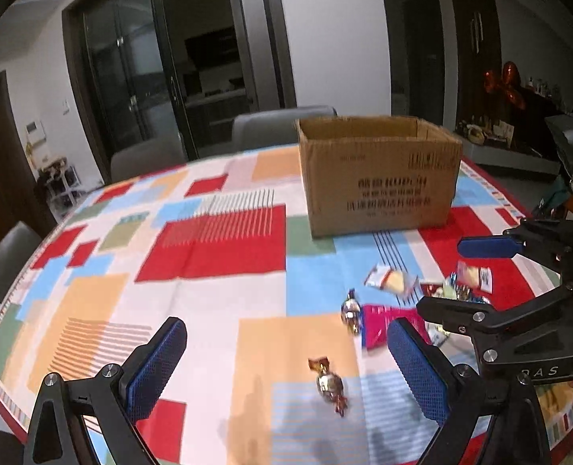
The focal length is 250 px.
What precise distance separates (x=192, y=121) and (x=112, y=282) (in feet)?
11.362

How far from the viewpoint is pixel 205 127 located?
3.231 metres

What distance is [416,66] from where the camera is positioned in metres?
2.425

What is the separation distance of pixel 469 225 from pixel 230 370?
440 mm

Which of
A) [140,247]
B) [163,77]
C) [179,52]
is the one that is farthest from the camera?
[179,52]

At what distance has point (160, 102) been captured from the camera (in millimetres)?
1374

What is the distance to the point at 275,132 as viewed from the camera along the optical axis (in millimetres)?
789

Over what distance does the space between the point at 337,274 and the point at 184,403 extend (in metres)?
0.243

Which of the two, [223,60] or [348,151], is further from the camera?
[223,60]

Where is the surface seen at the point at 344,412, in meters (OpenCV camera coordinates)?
(0.054, 0.163, 0.176)

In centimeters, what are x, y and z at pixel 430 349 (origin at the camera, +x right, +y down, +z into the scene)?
(5.6, 4.4, 7.5)

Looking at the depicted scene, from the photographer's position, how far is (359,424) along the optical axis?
0.535 feet

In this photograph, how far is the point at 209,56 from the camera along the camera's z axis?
287.0cm

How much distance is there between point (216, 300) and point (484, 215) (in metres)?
0.502

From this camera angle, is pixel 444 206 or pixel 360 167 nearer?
pixel 360 167

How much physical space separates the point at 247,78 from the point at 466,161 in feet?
4.770

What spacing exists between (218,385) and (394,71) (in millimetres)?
3974

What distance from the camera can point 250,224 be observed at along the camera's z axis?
42.8 cm

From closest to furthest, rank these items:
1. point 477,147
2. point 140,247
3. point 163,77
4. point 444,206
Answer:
point 444,206, point 140,247, point 163,77, point 477,147

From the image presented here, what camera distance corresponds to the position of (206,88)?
3.227 metres

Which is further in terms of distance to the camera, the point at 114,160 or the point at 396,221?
the point at 114,160

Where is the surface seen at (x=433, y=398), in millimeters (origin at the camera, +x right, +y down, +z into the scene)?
(51, 56, 59)

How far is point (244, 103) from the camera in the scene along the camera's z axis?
10.009ft
